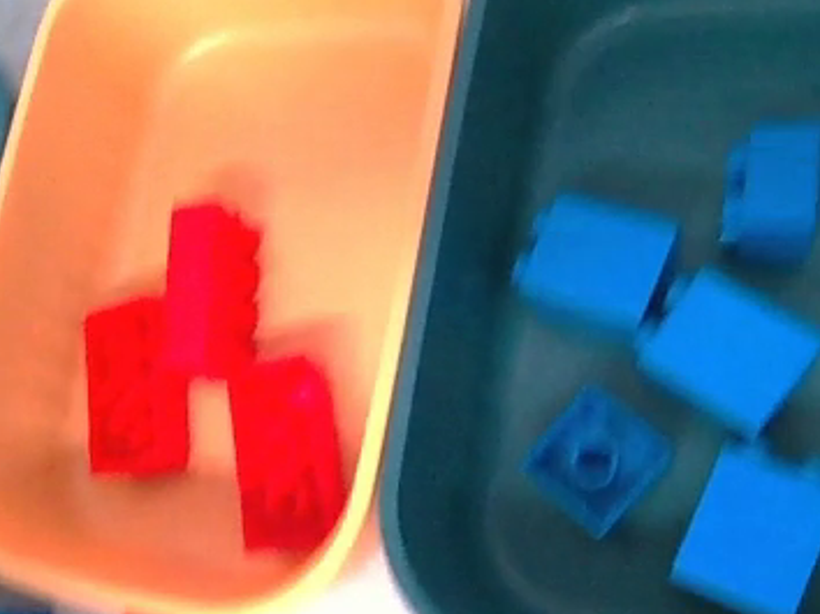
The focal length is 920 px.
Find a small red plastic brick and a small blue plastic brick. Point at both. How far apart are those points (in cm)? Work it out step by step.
Small red plastic brick: pixel (137, 397), depth ≈ 33.8 cm
Small blue plastic brick: pixel (601, 455), depth ≈ 27.4 cm
Difference across the image ≈ 15.2 cm
Depth difference = 33.8 - 27.4 = 6.4 cm
Total distance = √(difference across the image² + depth difference²) = √(15.2² + 6.4²) = 16.5 cm
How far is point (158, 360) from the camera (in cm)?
33.7
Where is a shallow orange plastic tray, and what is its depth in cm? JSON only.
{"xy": [246, 49], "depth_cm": 37.6}
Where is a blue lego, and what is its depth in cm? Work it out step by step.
Location: (728, 351)
Edge pixels: (667, 312), (793, 390)
Size in pixels = √((793 - 667)² + (390 - 312)²) = 148 px
Actual size ≈ 3.9 cm
Distance from the camera = focal length × actual size / size in pixels = 920 × 3.9 / 148 = 24.2 cm
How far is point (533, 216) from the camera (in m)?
0.312
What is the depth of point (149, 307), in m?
0.343
